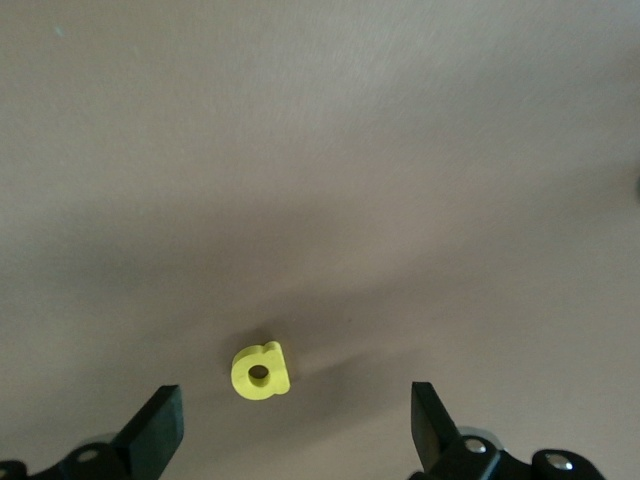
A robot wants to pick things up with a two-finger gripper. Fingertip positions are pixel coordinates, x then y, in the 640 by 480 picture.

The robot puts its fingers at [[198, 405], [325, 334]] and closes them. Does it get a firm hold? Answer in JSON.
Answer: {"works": true}

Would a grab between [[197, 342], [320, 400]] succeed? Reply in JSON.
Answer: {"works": true}

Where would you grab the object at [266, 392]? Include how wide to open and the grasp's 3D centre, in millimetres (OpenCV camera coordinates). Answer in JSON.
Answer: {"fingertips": [[210, 384], [308, 356]], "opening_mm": 48, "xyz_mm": [-30, 60, 183]}

